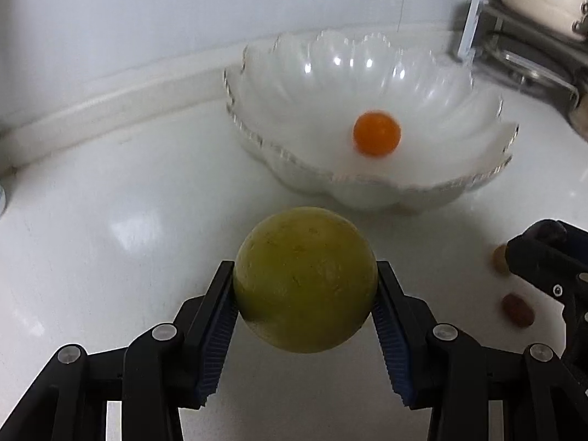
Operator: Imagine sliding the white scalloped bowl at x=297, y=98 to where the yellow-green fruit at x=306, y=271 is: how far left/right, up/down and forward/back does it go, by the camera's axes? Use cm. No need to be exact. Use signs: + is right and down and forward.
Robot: (1, 12, -29)
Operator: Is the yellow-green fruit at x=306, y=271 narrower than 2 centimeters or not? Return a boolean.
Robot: false
